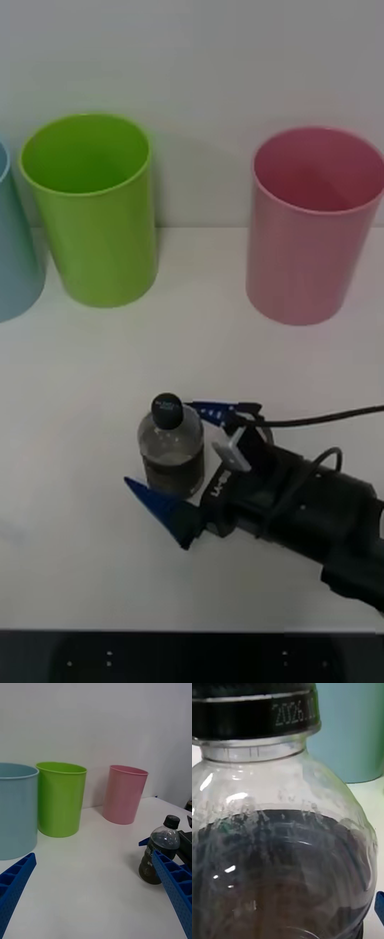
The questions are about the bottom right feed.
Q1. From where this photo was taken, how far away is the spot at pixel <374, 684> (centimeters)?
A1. I'd estimate 35.0 cm.

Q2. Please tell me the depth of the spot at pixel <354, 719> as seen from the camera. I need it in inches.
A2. 14.7 in from the camera.

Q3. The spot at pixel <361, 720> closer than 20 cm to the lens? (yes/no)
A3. No

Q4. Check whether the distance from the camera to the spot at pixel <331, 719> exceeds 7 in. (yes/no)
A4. Yes

